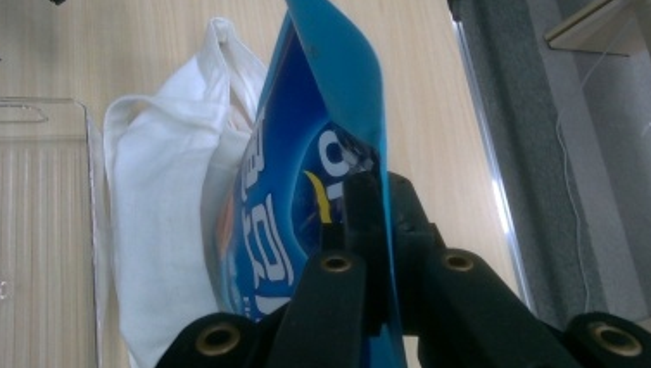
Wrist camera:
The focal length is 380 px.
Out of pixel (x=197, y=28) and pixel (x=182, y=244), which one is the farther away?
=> Pixel (x=197, y=28), by depth.
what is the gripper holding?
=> a blue plastic packet
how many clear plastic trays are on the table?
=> just one
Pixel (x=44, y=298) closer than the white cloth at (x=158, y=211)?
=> no
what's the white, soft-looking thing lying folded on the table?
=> it looks like a piece of white cloth or a fabric bag.
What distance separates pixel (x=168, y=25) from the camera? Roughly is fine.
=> The depth is 399 mm.
